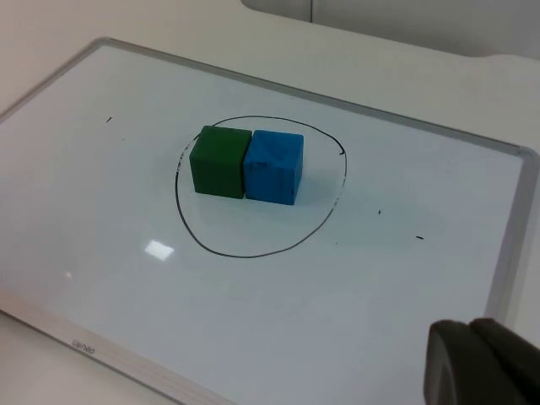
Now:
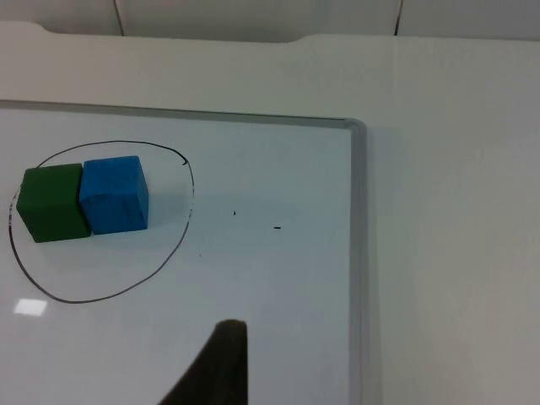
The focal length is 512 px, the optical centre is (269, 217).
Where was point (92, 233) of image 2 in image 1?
[244, 196]
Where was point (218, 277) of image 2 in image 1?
[350, 268]
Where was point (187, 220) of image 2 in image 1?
[332, 207]
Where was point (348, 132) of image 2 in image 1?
[520, 160]
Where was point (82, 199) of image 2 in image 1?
[246, 163]
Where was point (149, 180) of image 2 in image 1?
[305, 161]
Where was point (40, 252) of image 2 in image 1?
[198, 202]
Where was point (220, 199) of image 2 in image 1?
[368, 195]
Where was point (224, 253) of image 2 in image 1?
[361, 247]
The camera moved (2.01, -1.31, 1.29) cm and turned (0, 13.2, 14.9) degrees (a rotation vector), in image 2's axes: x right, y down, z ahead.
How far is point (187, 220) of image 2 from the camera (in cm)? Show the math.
Match in image 1: (332, 207)
Lens distortion: small
Without the rotation = (332, 207) rotated by (0, -13.2, -14.9) degrees = (210, 206)
Shift in x = 210 - 187 = 23 px
Pixels from centre = 210 - 269 = -59 px
Depth = (focal length * move right - pixels from centre * move ahead) / shift = (512 * 2.01 - (-59) * 1.29) / 23 = (1029.12 - (-76.11)) / 23 = 1105.23 / 23 = 48.1 cm
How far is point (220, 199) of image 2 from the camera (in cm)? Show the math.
Match in image 1: (368, 195)
Lens distortion: small
Without the rotation = (368, 195) rotated by (0, -13.2, -14.9) degrees = (241, 186)
Shift in x = 241 - 220 = 21 px
Pixels from centre = 241 - 269 = -28 px
Depth = (focal length * move right - pixels from centre * move ahead) / shift = (512 * 2.01 - (-28) * 1.29) / 21 = (1029.12 - (-36.12)) / 21 = 1065.24 / 21 = 50.7 cm
